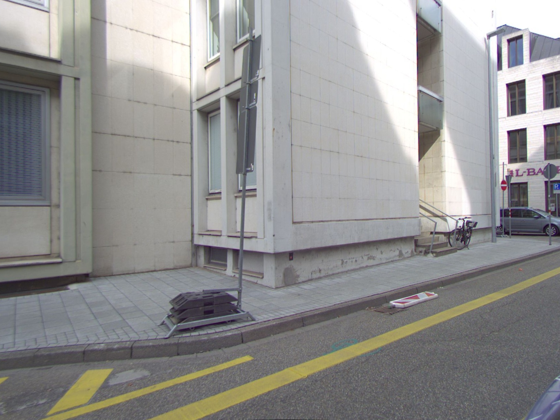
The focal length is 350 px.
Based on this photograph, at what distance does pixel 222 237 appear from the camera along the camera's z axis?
306 inches

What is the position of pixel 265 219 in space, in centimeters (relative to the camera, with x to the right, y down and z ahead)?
(-27, 17, 672)

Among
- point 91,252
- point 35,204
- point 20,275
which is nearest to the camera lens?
point 20,275

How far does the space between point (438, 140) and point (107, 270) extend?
10.8m

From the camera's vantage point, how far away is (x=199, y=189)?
867 cm

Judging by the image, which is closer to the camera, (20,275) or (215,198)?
(20,275)

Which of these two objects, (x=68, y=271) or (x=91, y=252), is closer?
(x=68, y=271)

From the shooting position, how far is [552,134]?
95.3 feet

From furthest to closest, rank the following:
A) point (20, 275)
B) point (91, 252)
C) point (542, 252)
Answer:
point (542, 252)
point (91, 252)
point (20, 275)

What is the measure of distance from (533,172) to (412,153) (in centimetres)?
2223

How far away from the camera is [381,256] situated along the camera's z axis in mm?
9149

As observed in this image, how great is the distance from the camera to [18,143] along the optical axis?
6719mm

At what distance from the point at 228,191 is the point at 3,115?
14.5 ft

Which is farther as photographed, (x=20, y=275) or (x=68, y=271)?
(x=68, y=271)

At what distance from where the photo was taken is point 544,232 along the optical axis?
2021cm

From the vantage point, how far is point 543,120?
83.9 feet

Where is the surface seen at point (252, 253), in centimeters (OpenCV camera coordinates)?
(-59, 90, 750)

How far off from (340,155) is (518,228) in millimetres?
17918

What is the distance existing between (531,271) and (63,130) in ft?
35.8

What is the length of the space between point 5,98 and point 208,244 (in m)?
4.90

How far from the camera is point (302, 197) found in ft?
23.1

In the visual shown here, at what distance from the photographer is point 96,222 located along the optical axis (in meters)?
7.60

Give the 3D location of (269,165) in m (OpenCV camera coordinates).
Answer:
(-0.20, -0.81, 6.57)
